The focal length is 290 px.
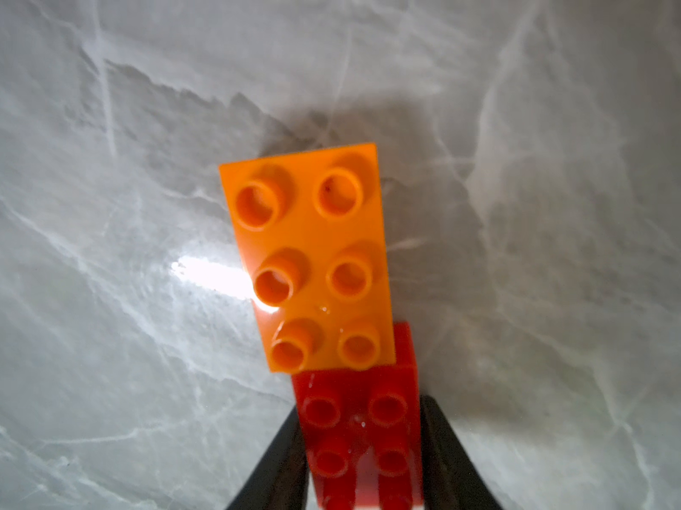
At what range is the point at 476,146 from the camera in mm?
69

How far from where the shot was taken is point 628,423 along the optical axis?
0.293ft

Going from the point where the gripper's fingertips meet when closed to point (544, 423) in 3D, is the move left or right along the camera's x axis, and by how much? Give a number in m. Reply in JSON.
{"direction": "right", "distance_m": 0.063}

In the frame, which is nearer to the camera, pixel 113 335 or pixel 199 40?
pixel 199 40

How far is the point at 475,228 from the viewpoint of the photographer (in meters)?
0.07

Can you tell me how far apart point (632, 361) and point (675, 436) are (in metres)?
0.04

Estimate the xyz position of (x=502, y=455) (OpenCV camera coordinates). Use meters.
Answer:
(0.058, 0.067, 0.099)

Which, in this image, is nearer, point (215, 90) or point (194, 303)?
point (215, 90)

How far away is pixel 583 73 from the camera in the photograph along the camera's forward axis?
0.06 meters

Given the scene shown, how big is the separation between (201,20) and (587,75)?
89mm

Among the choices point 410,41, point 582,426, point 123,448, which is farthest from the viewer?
point 123,448

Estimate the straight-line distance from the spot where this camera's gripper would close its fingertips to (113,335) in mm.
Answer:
85

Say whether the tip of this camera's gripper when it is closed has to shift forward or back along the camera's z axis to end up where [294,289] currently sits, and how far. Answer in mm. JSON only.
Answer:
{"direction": "back", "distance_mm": 32}

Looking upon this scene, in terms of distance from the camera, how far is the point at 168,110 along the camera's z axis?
0.07m

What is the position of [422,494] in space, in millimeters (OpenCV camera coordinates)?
(25, 68, 86)

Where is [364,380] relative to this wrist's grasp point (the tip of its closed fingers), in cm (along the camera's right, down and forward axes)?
(0.0, -2.0, -2.2)

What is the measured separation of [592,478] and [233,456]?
0.435 ft

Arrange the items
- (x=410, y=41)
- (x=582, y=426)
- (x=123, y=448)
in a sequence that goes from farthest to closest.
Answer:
(x=123, y=448), (x=582, y=426), (x=410, y=41)

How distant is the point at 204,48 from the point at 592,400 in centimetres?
14.5

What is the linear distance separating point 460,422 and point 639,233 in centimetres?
7.4

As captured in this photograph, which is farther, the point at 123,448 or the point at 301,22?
the point at 123,448

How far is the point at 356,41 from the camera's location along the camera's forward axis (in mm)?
65

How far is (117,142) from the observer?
79mm

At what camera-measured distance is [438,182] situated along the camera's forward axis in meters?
0.07

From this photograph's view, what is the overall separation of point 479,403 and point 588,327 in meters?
0.04

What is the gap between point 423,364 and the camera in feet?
0.30

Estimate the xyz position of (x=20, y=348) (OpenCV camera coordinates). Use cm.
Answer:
(-11.0, 3.0, 10.6)
